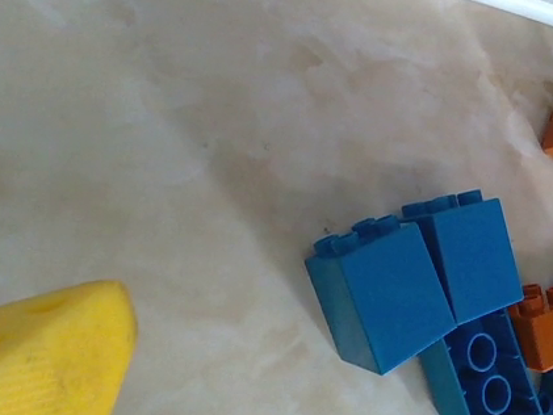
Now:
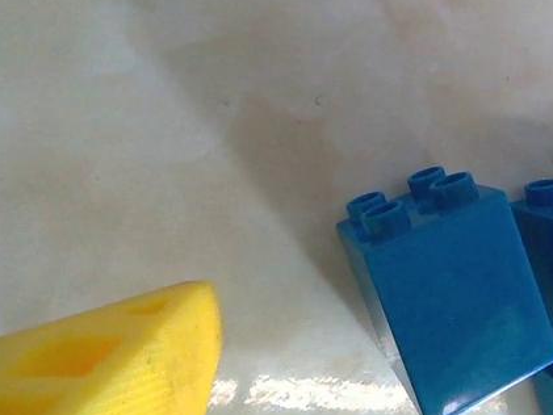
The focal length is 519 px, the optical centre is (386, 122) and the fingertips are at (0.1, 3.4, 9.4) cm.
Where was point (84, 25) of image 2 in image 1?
[113, 91]
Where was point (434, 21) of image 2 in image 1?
[340, 100]
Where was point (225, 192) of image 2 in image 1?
[204, 206]
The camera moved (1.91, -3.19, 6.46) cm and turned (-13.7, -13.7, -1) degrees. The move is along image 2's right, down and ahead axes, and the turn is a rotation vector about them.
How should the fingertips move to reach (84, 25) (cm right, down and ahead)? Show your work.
Same point in image 1: (113, 91)
Lens distortion: small
With the camera's turn undone = (113, 91) rotated by (13.7, 13.7, 1) degrees = (250, -33)
Shift in x = 250 − 84 = 166 px
Pixels from centre = 250 − 386 = -136 px
Depth = (focal length × move right − pixels from centre × move ahead) ÷ shift = (519 × 1.91 − (-136) × 6.46) ÷ 166 = (991.29 − (-878.56)) ÷ 166 = 1869.85 ÷ 166 = 11.3 cm
Right of the camera = (x − centre x) × depth ÷ focal length = (84 − 386) × 11.3 ÷ 519 = -6.6 cm
Down from the camera = (y − centre y) × depth ÷ focal length = (25 − 122) × 11.3 ÷ 519 = -2.1 cm
Offset = (right, down, depth) − fingertips = (-6.6, -2.1, 11.3) − (0.1, 3.4, 9.4) = (-6.7, -5.5, 1.9) cm
Between the fingers? no
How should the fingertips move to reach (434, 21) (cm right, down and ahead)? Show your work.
Same point in image 1: (340, 100)
Lens distortion: small
With the camera's turn undone = (340, 100) rotated by (13.7, 13.7, 1) degrees = (468, -29)
Shift in y = -29 − 21 = -50 px
Pixels from centre = -29 − 122 = -151 px
Depth = (focal length × move down − pixels from centre × move ahead) ÷ shift = (519 × (-3.19) − (-151) × 6.46) ÷ (-50) = (-1655.61 − (-975.46)) ÷ (-50) = -680.15 ÷ (-50) = 13.6 cm
Right of the camera = (x − centre x) × depth ÷ focal length = (434 − 386) × 13.6 ÷ 519 = 1.3 cm
Down from the camera = (y − centre y) × depth ÷ focal length = (21 − 122) × 13.6 ÷ 519 = -2.6 cm
Offset = (right, down, depth) − fingertips = (1.3, -2.6, 13.6) − (0.1, 3.4, 9.4) = (1.2, -6.0, 4.2) cm
Between the fingers? no
